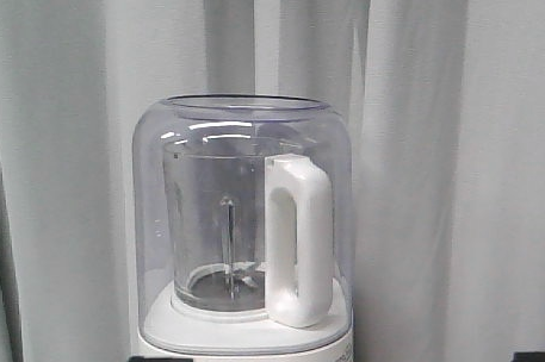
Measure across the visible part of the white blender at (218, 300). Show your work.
Real size ≈ 20.1 cm
Opposite edges: (138, 302), (351, 299)
Size in pixels = √((351 − 138)² + (302 − 299)²) = 213 px
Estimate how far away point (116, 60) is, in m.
0.607
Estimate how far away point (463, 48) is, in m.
0.641
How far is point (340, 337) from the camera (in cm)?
53.4
